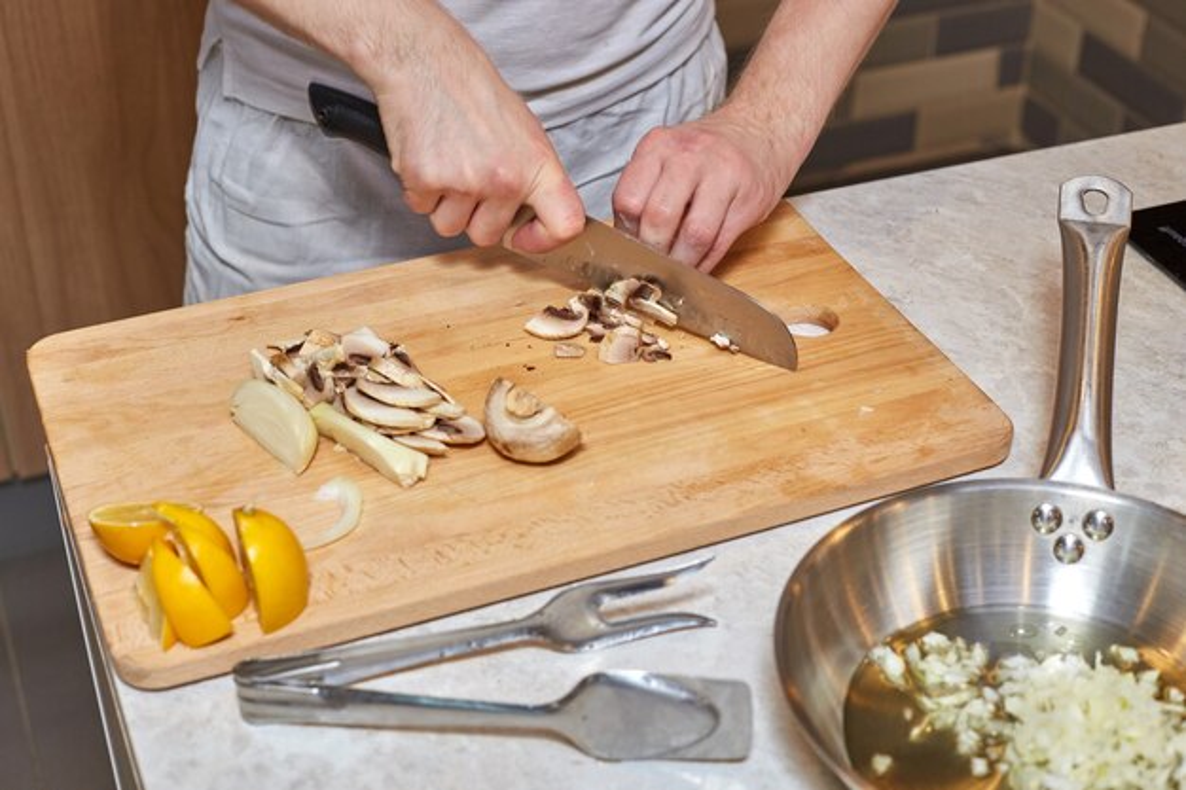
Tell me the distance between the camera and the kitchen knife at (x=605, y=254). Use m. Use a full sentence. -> The z-distance from the camera to the kitchen knife at (x=605, y=254) is 1.34 m.
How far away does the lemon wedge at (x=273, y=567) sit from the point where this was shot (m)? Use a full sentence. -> The range from the camera to the lemon wedge at (x=273, y=567) is 1.11 m.
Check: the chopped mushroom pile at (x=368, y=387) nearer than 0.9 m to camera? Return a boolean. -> False
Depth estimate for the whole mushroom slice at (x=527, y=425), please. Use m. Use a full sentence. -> Measured from the camera, the whole mushroom slice at (x=527, y=425) is 1.21 m away.
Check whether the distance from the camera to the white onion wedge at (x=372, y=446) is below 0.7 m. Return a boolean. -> False
